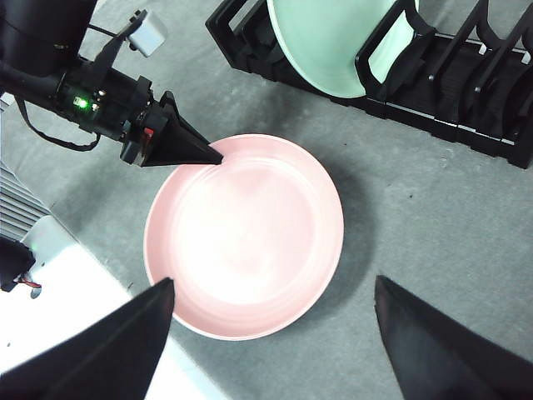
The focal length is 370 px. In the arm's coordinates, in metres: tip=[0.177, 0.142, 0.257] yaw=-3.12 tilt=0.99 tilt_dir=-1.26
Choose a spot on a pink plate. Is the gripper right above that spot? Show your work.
Pink plate: pixel (246, 237)
Going straight down, the gripper lands at: (387, 378)
Gap right in the image ≈ -0.124 m
Gap up in the image ≈ 0.139 m
Image right, in the arm's axes = (cos(yaw), sin(yaw)) = (cos(-3.12), sin(-3.12)) = (-1.000, -0.022)
Image up, in the arm's axes = (-sin(yaw), cos(yaw)) = (0.022, -1.000)
Move = gap right × image right + gap up × image up = -0.124 × (-1.000, -0.022) + 0.139 × (0.022, -1.000) = (0.127, -0.136) m
Target = tip + move = (0.177, 0.142) + (0.127, -0.136) = (0.304, 0.006) m
Length of the move = √(0.127² + (-0.136)²) = 0.186 m
Lined up (within 0.02 m)? 0.186 ≥ 0.02, so no
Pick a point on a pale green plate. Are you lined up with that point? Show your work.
Pale green plate: pixel (333, 42)
Going straight down, the gripper lands at: (387, 378)
Gap right in the image ≈ 0.005 m (as if seen from straight overhead; perspective puts the point's pixel left of the landing spot)
Gap up in the image ≈ 0.313 m
Image right, in the arm's axes = (cos(yaw), sin(yaw)) = (cos(-3.12), sin(-3.12)) = (-1.000, -0.022)
Image up, in the arm's axes = (-sin(yaw), cos(yaw)) = (0.022, -1.000)
Move = gap right × image right + gap up × image up = 0.005 × (-1.000, -0.022) + 0.313 × (0.022, -1.000) = (0.002, -0.313) m
Target = tip + move = (0.177, 0.142) + (0.002, -0.313) = (0.179, -0.171) m
Length of the move = √(0.002² + (-0.313)²) = 0.313 m
Lined up (within 0.02 m)? 0.313 ≥ 0.02, so no
